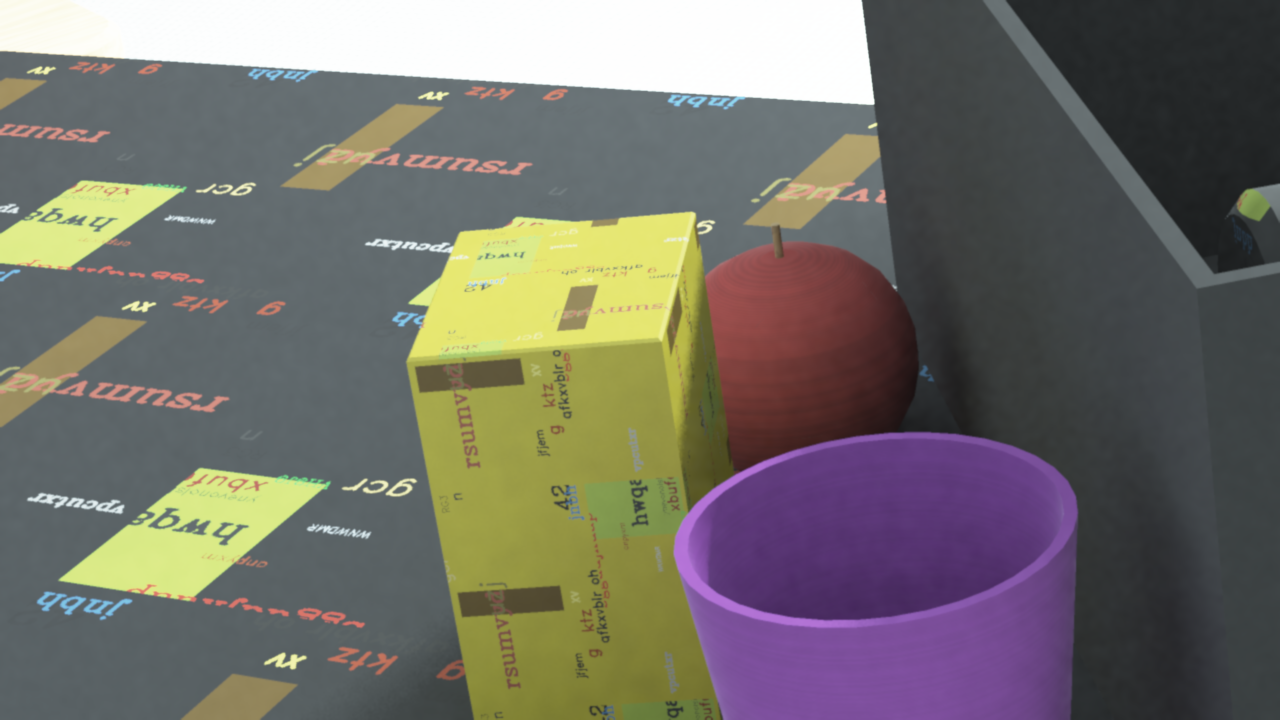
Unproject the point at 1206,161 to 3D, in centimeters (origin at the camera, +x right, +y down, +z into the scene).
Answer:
(17.9, -6.3, 111.0)

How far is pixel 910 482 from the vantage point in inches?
31.70

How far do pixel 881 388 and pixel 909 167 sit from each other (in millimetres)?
81

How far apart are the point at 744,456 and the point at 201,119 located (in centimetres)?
44.4

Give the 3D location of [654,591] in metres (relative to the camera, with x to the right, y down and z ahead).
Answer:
(0.004, 0.057, 0.867)

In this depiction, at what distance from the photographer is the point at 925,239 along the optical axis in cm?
104.2

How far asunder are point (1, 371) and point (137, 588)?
0.184 metres

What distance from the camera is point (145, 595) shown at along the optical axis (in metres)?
1.024

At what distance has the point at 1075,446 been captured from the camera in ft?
2.851

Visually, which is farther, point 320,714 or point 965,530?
point 320,714

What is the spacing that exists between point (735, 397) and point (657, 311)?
148 mm

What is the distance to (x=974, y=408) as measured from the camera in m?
1.011

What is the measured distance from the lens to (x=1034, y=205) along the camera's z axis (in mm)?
862

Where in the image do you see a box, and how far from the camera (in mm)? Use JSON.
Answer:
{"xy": [573, 463], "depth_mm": 855}

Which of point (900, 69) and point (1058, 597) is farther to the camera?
point (900, 69)

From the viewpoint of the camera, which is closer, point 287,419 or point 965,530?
point 965,530

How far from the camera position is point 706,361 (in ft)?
2.968

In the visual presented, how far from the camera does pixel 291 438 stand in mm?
1107
